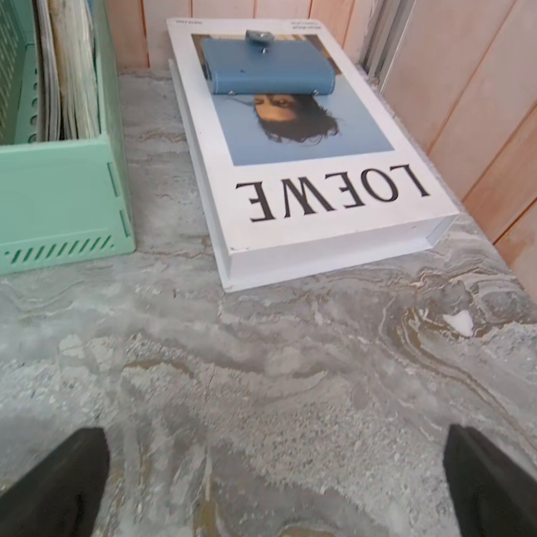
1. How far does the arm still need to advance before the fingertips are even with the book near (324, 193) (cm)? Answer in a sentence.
In the gripper's forward direction, the gap from the tips to the book near (324, 193) measures 18.4cm.
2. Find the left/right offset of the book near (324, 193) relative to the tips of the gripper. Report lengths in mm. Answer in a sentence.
Laterally, the book near (324, 193) lies away from the gripper tips by 30mm right.
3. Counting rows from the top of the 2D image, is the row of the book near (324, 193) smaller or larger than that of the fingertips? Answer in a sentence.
The row number is smaller for the book near (324, 193).
